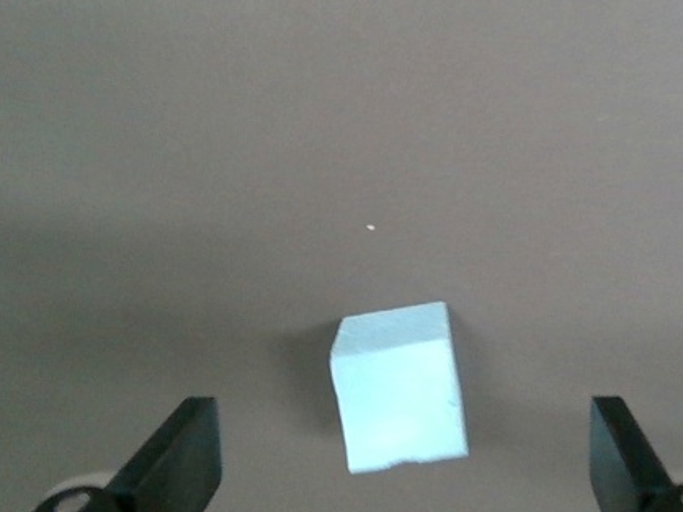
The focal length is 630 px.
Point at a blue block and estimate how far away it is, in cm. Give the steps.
Pixel: (394, 377)
Edges: (337, 398), (456, 378)
Apparent span = sqrt((456 - 337)^2 + (398 - 378)^2) = 121 px
True span ≈ 5.7 cm
Depth = focal length * true span / apparent span = 630 * 5.7 / 121 = 29.7 cm
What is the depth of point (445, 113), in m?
0.35
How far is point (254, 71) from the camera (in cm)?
34.5
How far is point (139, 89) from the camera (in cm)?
34.5
